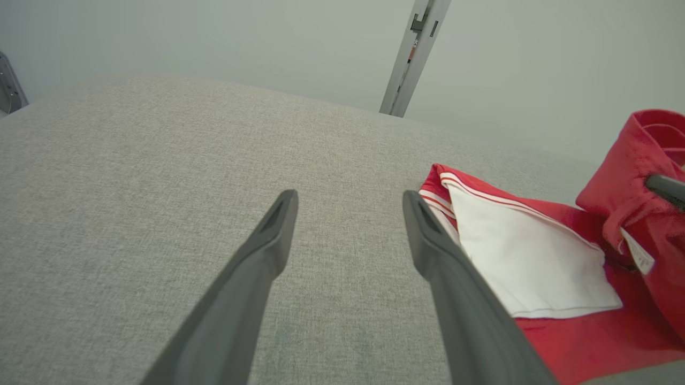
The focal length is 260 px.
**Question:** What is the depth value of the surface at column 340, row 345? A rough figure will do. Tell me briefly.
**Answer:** Roughly 15cm from the viewpoint.

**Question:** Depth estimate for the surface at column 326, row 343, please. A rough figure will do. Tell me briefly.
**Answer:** 15cm, roughly.

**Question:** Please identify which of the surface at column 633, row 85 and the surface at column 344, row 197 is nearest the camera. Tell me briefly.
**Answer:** The surface at column 344, row 197 sits closer.

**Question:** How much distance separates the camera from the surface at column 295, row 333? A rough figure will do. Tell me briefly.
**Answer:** 15cm from the camera.

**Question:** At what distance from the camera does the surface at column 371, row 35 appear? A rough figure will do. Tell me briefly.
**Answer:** About 62cm from the camera.

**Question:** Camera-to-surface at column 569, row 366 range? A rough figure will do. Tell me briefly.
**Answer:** It's 17cm away.

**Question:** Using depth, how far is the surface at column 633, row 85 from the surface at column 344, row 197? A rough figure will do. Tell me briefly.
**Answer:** Best guess: 103cm.

